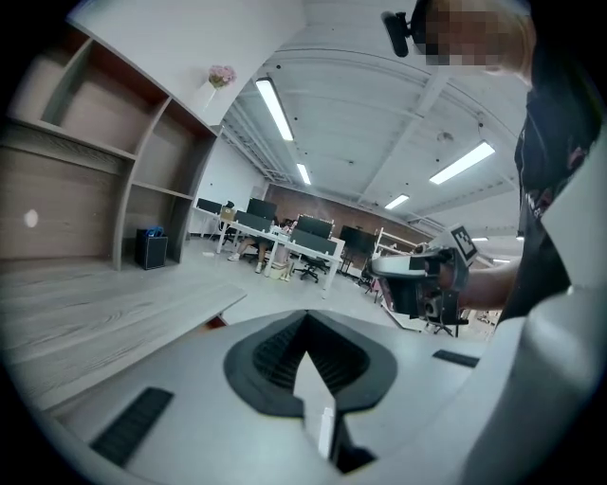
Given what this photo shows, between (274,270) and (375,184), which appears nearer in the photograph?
(274,270)

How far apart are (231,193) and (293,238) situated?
2.712 metres

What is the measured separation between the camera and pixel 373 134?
5.914 ft

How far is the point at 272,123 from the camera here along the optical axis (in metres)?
2.201

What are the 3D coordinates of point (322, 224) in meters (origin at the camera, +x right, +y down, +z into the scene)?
(0.298, -0.283, 2.266)

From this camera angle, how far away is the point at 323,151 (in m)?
2.700

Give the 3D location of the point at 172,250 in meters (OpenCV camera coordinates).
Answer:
(-0.547, 0.033, 0.471)

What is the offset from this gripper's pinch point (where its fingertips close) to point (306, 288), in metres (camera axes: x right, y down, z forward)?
(0.038, 0.777, 2.412)

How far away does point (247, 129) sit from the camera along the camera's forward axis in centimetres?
231.3

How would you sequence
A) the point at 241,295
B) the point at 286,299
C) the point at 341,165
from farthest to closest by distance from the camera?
1. the point at 341,165
2. the point at 286,299
3. the point at 241,295

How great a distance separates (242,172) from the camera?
3.785m

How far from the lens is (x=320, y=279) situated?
3.248 m

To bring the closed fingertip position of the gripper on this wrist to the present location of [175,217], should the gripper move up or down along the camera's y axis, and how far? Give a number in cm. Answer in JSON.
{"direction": "up", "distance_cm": 15.6}

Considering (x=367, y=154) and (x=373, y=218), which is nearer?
(x=367, y=154)

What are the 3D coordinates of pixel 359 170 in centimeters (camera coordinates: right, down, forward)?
(127.7, -165.2, 298.1)

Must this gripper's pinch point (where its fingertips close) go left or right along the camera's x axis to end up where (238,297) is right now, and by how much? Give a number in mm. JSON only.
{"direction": "left", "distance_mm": 226}

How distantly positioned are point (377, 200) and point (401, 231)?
4.120 ft

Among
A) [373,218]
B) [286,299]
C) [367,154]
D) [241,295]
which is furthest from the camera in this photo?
[373,218]

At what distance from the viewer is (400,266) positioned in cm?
15.8

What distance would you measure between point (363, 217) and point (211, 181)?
432.6 cm

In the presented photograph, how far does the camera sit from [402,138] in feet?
4.786

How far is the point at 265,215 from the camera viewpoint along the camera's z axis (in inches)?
97.02

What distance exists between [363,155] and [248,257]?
3.194 meters

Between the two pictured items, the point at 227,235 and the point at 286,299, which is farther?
the point at 227,235

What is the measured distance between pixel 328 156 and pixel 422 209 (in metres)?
3.153

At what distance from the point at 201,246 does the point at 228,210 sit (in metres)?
0.969

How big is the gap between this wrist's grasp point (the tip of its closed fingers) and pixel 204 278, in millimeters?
513
